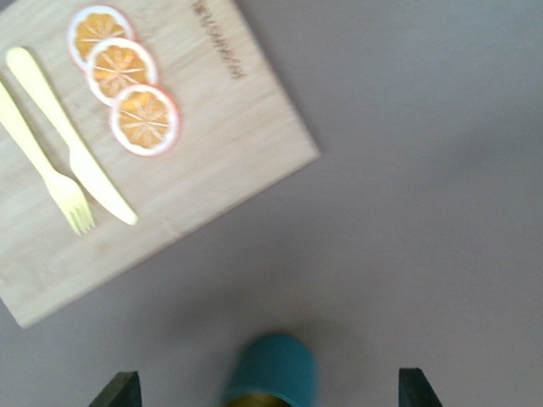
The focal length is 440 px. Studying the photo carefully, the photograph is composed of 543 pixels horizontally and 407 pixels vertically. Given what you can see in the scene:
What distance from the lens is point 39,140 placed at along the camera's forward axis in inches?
15.35

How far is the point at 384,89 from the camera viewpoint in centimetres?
35.5

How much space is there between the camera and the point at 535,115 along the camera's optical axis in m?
0.338

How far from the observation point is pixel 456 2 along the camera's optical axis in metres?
0.337

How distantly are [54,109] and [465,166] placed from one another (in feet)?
1.140

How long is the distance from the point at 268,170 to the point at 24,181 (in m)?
0.220

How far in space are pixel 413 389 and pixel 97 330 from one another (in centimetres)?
37.5

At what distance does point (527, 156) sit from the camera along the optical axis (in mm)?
344

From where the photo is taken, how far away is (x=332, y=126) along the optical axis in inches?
14.43

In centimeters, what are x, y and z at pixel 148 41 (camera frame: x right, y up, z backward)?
(-9.8, 13.0, -36.2)

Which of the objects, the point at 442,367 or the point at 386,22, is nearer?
the point at 386,22

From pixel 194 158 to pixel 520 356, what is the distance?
33.3cm

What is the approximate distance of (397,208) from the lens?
0.367 m

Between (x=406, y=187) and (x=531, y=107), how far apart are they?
0.379 ft

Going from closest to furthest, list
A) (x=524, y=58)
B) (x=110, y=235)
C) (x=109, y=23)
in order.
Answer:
(x=524, y=58), (x=109, y=23), (x=110, y=235)

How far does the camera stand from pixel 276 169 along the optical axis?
0.363m

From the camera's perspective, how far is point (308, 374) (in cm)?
36.0

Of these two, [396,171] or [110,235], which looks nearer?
[396,171]

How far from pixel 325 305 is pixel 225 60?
0.226 m

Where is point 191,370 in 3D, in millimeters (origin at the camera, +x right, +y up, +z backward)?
(-76, -161, -421)

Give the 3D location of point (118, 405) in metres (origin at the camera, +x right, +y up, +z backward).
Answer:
(-0.046, -0.061, -0.132)

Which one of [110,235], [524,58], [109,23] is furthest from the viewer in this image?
[110,235]
